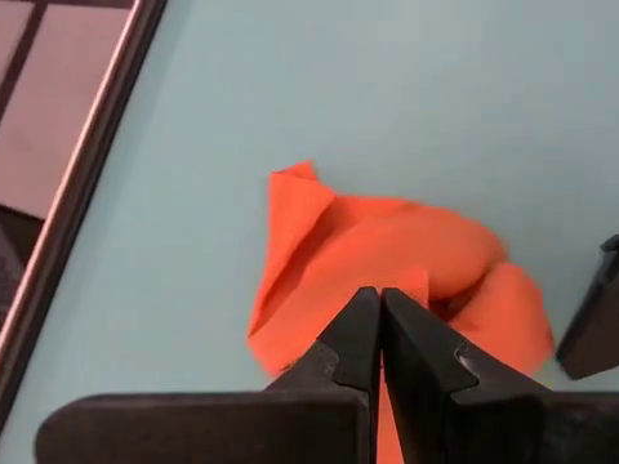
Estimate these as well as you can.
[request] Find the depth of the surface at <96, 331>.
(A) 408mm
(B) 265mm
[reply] (A) 408mm
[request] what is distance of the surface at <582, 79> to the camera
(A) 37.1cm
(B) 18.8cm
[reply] (A) 37.1cm
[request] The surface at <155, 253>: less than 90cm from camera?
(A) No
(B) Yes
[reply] (B) Yes
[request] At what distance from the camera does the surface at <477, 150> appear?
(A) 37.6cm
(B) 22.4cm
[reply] (A) 37.6cm
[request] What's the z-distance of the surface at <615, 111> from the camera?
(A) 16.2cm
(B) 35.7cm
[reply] (B) 35.7cm
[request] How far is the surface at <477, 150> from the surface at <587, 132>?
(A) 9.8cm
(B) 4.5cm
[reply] (A) 9.8cm
